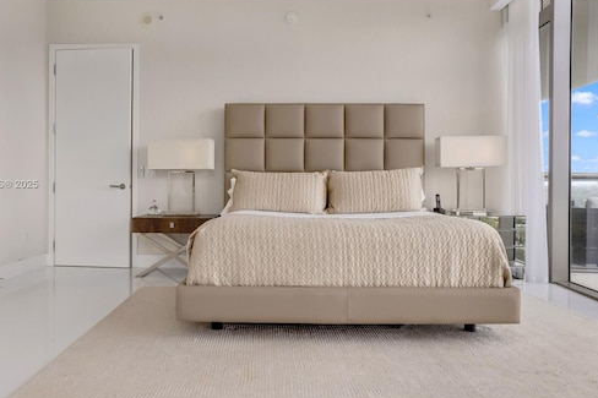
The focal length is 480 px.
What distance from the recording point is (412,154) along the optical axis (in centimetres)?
496

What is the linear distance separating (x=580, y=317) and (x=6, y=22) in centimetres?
530

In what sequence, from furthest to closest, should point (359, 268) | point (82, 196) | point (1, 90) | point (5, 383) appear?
point (82, 196) → point (1, 90) → point (359, 268) → point (5, 383)

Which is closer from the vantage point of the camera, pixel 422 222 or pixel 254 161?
pixel 422 222

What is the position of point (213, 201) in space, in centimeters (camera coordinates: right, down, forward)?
(-90, 2, 508)

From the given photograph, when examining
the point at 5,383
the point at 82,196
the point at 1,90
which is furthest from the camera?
the point at 82,196

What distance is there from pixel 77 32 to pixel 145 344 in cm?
388

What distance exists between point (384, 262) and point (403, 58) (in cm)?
301

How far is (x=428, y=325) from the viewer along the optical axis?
122 inches

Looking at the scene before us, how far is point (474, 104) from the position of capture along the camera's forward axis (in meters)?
5.13

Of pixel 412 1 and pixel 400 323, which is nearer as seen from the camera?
pixel 400 323

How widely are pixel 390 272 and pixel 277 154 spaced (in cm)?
242

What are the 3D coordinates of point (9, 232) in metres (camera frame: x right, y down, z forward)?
(-2.77, 0.32, 4.49)

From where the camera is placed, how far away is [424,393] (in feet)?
6.71

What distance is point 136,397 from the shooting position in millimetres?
1952

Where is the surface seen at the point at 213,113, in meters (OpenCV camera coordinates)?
(-0.91, -0.91, 5.07)

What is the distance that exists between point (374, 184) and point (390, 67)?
1.49 m

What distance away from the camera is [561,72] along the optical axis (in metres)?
4.41

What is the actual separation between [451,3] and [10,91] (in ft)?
14.8

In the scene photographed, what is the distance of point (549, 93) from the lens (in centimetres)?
449

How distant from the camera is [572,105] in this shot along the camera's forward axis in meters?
4.33

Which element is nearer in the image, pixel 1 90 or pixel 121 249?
pixel 1 90

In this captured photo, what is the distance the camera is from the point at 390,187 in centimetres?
428
